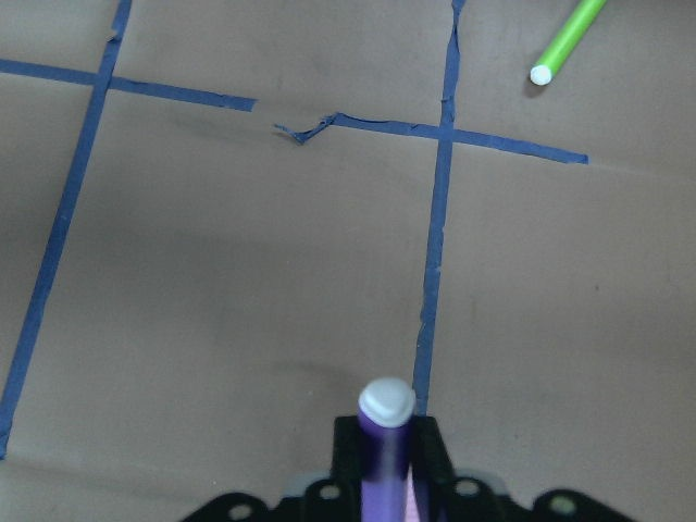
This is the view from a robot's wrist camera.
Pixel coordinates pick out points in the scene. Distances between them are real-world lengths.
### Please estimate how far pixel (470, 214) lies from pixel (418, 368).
Approximately 0.108 meters

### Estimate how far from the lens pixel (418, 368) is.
Approximately 0.311 meters

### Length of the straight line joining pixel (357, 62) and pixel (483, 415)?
Approximately 0.255 meters

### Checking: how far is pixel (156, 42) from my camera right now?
Approximately 0.353 meters

